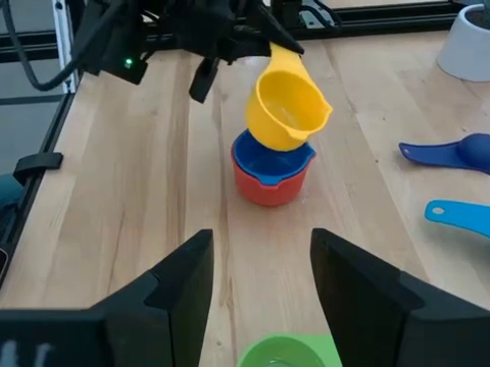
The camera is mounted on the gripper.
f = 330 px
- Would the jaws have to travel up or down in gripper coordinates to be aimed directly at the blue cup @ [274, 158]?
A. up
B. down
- B. down
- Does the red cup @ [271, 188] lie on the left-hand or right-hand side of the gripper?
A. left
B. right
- B. right
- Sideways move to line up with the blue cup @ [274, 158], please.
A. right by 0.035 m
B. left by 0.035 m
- A. right by 0.035 m
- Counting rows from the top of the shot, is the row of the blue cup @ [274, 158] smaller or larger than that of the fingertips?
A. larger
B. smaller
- B. smaller
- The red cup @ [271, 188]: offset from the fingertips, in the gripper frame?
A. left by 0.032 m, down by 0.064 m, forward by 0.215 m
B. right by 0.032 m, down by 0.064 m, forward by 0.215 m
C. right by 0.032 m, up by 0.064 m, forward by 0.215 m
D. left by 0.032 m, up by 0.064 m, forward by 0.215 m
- B. right by 0.032 m, down by 0.064 m, forward by 0.215 m
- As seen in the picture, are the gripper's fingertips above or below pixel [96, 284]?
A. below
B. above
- B. above
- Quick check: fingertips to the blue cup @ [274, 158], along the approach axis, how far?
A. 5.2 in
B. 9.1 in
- B. 9.1 in
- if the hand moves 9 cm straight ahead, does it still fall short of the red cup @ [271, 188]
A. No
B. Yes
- B. Yes
